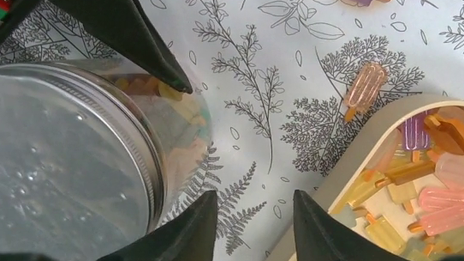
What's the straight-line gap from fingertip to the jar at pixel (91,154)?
69 mm.
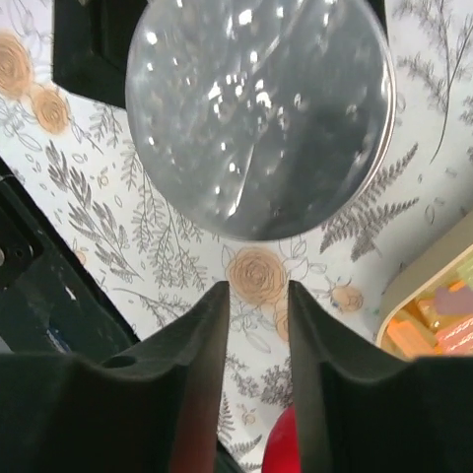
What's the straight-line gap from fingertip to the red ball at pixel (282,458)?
121 mm.
